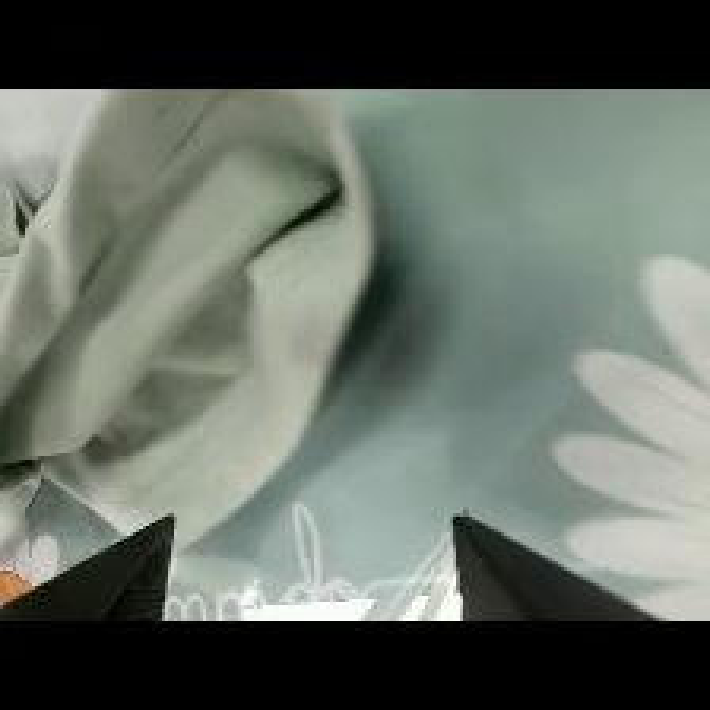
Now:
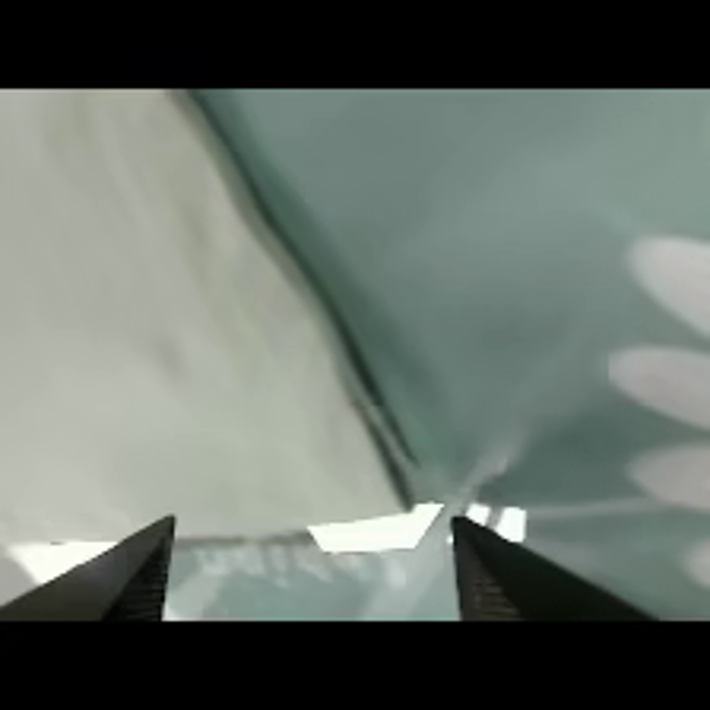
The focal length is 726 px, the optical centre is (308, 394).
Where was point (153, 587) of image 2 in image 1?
on the gripper
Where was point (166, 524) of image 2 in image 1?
on the gripper
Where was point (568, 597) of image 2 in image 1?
on the gripper
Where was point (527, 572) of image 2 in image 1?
on the gripper
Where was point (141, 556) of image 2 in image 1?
on the gripper
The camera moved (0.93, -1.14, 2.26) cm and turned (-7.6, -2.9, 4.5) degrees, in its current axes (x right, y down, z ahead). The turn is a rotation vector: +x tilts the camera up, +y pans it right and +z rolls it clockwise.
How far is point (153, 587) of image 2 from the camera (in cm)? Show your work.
Same point in image 1: it moves with the camera, so can't triangulate
Depth ≈ 17.3 cm
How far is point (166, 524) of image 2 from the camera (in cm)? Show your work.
Same point in image 1: it moves with the camera, so can't triangulate
Depth ≈ 18.7 cm
